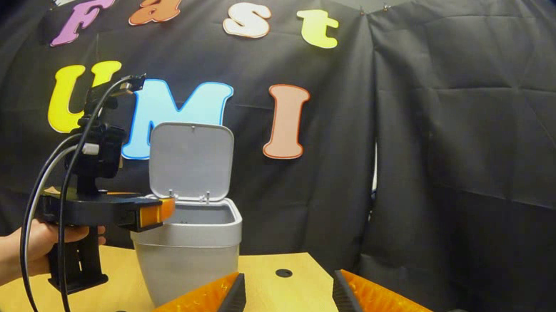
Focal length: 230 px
What distance is the spot at pixel 251,154 from the camera at? Round it.
78 centimetres
Please tell me the depth of the spot at pixel 201,40 as seen from the camera. Round it.
70 centimetres
Looking at this photo, what's the depth of the spot at pixel 308,276? Round it.
56 centimetres
quick check: the spot at pixel 270,149 or the spot at pixel 230,154 closer to cam?
the spot at pixel 230,154
i need the depth for the spot at pixel 420,75
Round it.
63 centimetres
Give me the range from the camera to the spot at pixel 258,201. Round it.
81 centimetres
In the actual world, the spot at pixel 270,149 is how far from the spot at pixel 258,201? Round it.
22 centimetres
